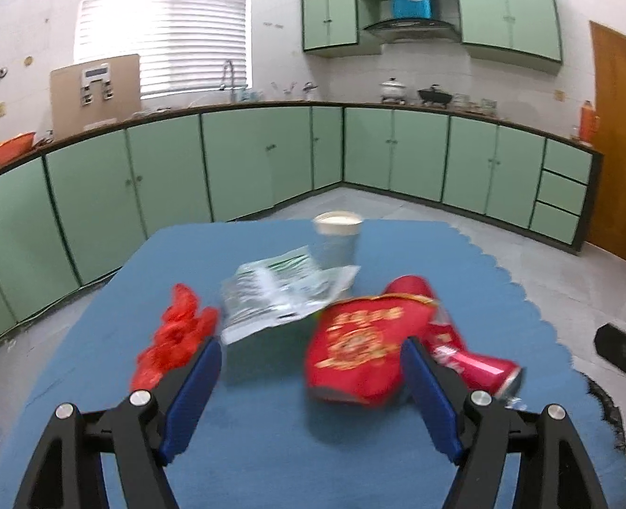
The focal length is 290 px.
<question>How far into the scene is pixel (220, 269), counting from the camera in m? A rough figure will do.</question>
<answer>0.4 m</answer>
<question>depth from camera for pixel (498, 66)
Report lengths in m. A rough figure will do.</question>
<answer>1.7 m</answer>
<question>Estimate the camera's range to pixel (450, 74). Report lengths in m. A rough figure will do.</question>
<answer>2.0 m</answer>
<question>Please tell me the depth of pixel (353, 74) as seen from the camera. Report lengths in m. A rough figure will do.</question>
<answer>2.6 m</answer>
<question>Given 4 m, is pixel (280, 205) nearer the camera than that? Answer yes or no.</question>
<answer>Yes</answer>
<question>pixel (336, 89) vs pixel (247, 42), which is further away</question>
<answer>Pixel (336, 89)</answer>
